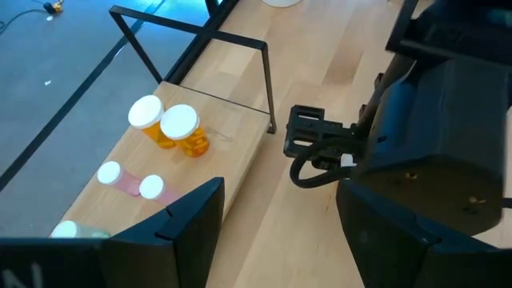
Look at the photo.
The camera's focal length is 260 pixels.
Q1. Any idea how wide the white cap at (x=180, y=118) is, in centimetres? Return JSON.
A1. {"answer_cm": 4.5}

